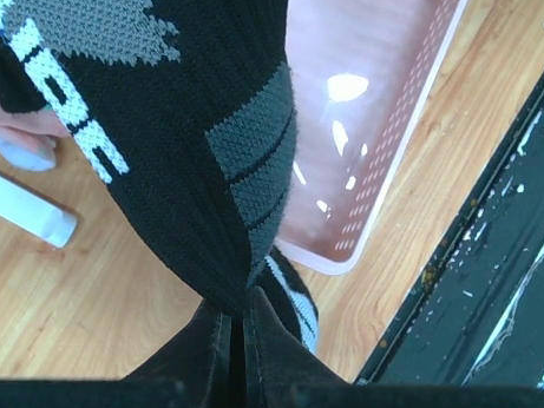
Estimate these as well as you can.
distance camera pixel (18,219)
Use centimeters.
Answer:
Maybe 41.6 cm.
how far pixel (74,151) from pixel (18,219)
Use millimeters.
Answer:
roughly 77 mm
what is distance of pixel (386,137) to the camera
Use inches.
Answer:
Maybe 16.9 in.
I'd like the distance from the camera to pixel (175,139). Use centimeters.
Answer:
Estimated at 10.4 cm.
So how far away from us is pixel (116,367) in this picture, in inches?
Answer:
Depth: 16.7 in.
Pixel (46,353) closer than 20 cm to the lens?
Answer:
No.
